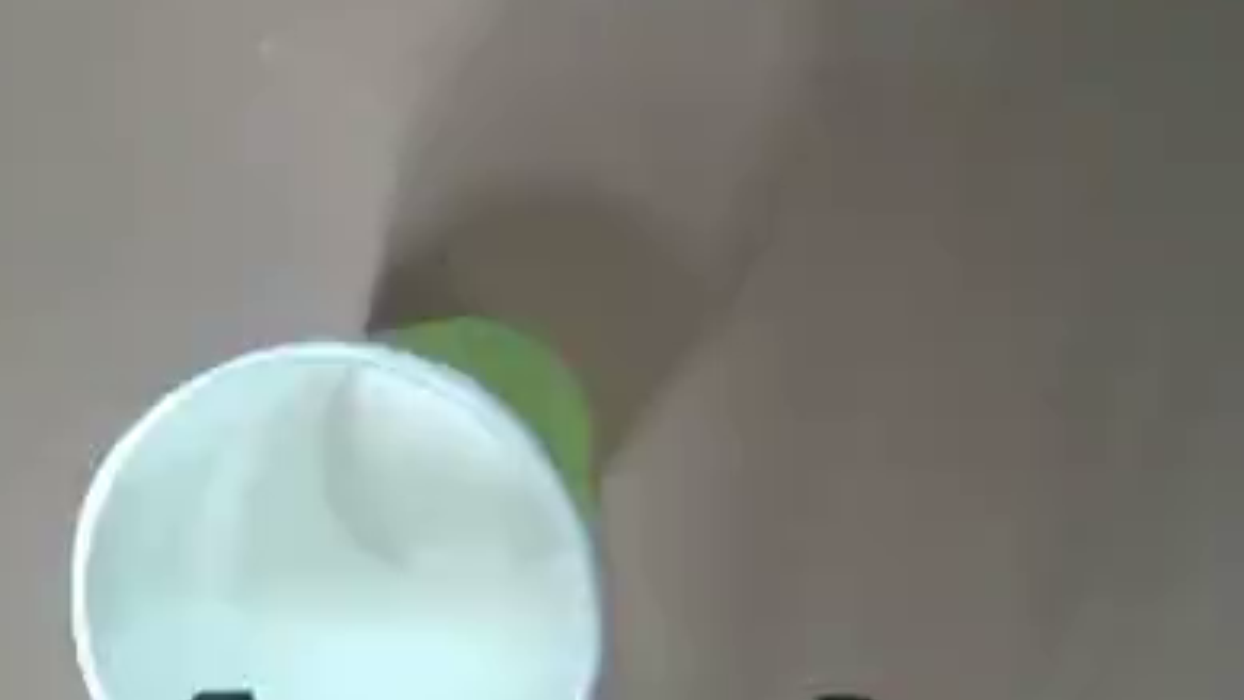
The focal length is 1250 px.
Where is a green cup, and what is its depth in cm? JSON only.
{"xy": [343, 605], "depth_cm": 23.0}
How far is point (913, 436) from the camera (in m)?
0.246
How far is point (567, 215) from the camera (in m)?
0.246
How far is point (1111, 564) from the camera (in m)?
0.246
